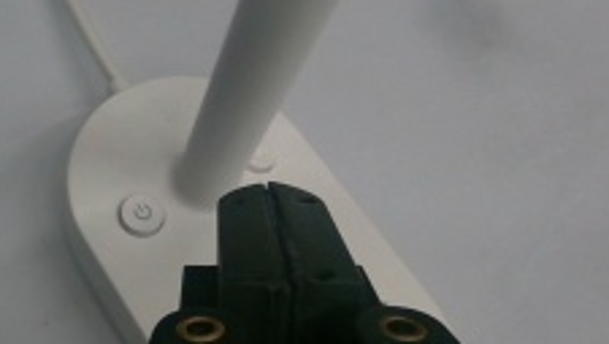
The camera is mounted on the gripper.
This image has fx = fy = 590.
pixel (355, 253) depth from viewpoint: 22.3 cm
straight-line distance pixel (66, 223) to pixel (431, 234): 16.4 cm
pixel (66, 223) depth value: 22.0 cm
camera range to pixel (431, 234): 28.3 cm
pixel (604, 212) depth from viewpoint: 32.9 cm
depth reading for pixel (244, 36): 14.5 cm
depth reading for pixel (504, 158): 32.4 cm
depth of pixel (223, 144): 17.9 cm
